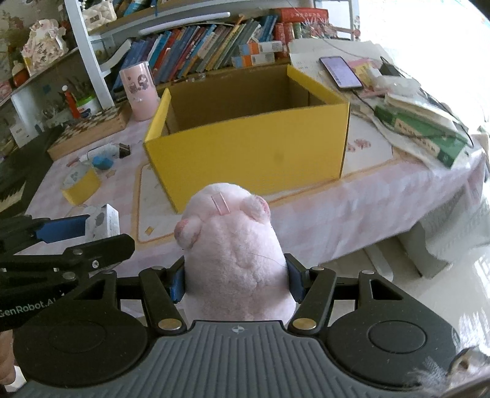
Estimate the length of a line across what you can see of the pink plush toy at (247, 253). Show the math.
Real size ~ 4.6 cm
Endpoints: (185, 261), (281, 249)
Apparent size = sqrt((281 - 185)**2 + (261 - 249)**2) = 97 px
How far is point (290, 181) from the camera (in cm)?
29.3
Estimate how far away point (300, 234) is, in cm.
29.8
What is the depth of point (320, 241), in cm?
32.7
